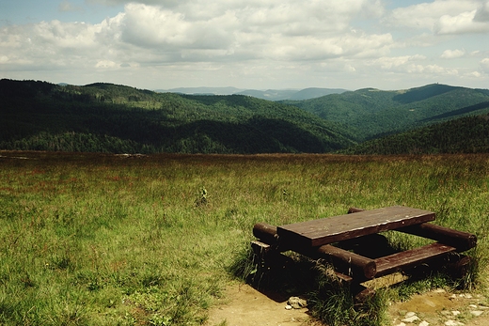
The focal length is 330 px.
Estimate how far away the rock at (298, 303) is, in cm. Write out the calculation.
Edge pixels: (287, 302), (307, 303)
Actual size ≈ 26.6 cm
Size in pixels = sqrt((307 - 287)^2 + (303 - 302)^2) = 20 px
Depth = focal length * actual size / size in pixels = 330 * 26.6 / 20 = 438.9 cm
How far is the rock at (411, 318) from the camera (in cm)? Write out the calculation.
Edge pixels: (401, 321), (418, 318)
Actual size ≈ 20.7 cm
Size in pixels = sqrt((418 - 401)^2 + (321 - 318)^2) = 17 px
Depth = focal length * actual size / size in pixels = 330 * 20.7 / 17 = 401.8 cm
